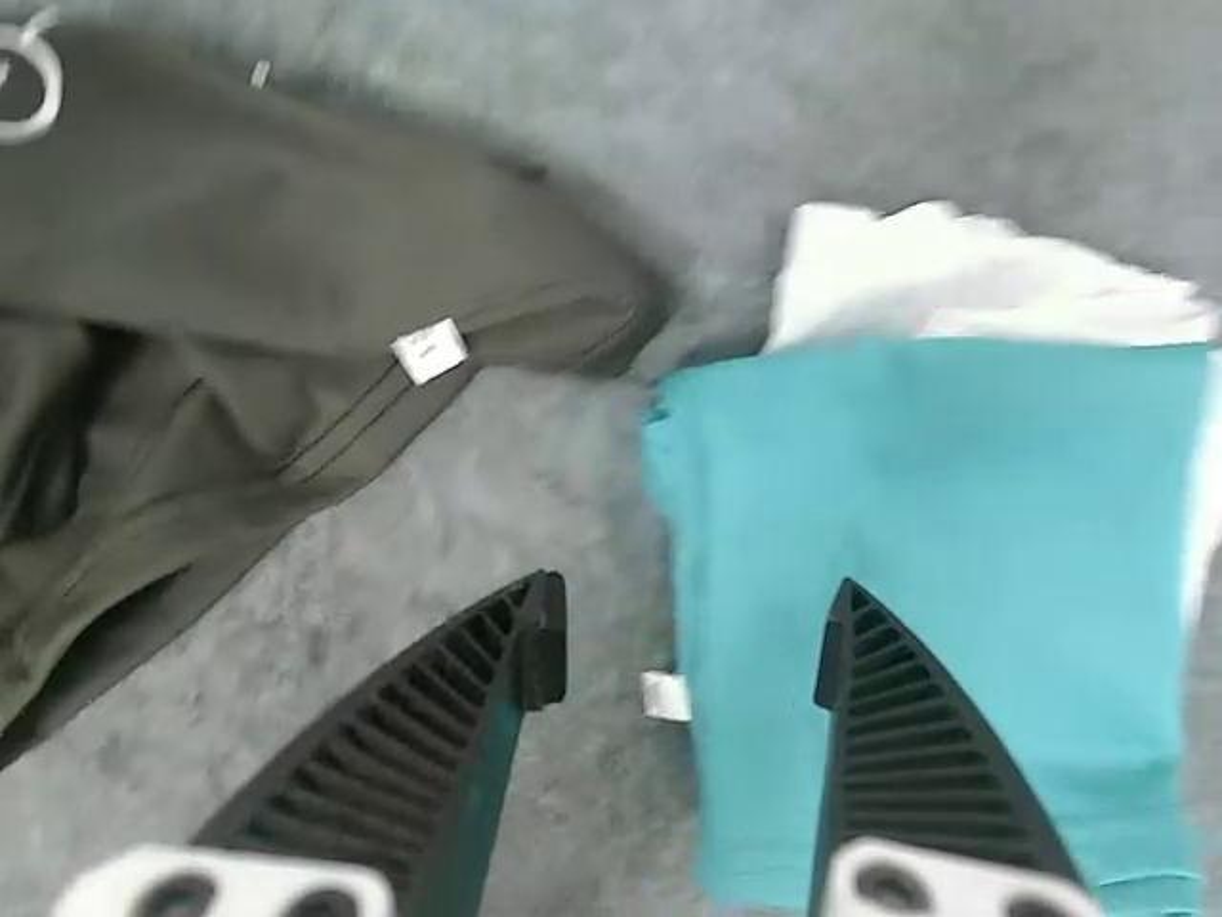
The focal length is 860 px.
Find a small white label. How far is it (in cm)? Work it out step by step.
Location: (430, 352)
Edges: (402, 365), (459, 335)
Size in pixels = sqrt((459 - 402)^2 + (365 - 335)^2) = 64 px
Physical size ≈ 1.8 cm
Distance from the camera = focal length * physical size / size in pixels = 860 * 1.8 / 64 = 24.2 cm
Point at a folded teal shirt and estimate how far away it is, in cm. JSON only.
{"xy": [955, 572], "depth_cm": 24.0}
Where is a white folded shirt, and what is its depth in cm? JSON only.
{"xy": [917, 266], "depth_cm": 25.0}
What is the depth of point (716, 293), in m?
0.253
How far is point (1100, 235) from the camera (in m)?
0.264
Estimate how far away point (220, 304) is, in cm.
23.5
